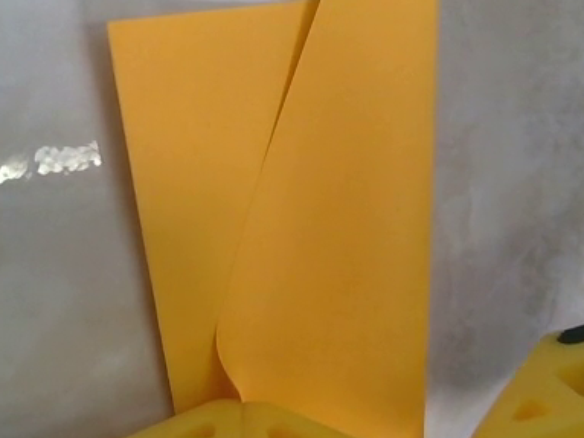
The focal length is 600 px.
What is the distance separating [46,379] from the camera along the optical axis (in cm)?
7.3

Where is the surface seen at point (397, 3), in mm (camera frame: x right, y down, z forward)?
(19, -39, 111)

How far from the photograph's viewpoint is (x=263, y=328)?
3.77 inches

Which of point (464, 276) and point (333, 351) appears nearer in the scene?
point (333, 351)

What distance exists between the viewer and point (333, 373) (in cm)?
10.7

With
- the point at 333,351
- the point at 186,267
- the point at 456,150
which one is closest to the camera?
the point at 186,267

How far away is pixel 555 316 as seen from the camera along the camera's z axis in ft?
0.60

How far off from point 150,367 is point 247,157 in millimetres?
34

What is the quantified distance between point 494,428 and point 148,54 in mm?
73

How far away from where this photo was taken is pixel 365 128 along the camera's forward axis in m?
0.11

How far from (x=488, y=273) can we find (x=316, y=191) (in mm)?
69

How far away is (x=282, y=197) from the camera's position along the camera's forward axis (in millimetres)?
96

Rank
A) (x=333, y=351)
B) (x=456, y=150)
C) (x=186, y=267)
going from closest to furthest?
(x=186, y=267), (x=333, y=351), (x=456, y=150)

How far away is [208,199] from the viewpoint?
0.285 feet

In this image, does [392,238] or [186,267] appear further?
[392,238]

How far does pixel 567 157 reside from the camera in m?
0.18

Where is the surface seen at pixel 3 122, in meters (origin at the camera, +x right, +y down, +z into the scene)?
(-0.033, -0.011, 0.066)

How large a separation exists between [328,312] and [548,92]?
10.0 centimetres

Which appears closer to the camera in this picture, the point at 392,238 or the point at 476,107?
the point at 392,238

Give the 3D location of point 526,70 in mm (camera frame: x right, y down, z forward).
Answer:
(59, -37, 156)

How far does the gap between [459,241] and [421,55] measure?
45mm

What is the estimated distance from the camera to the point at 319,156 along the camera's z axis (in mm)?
101

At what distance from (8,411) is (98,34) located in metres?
0.05
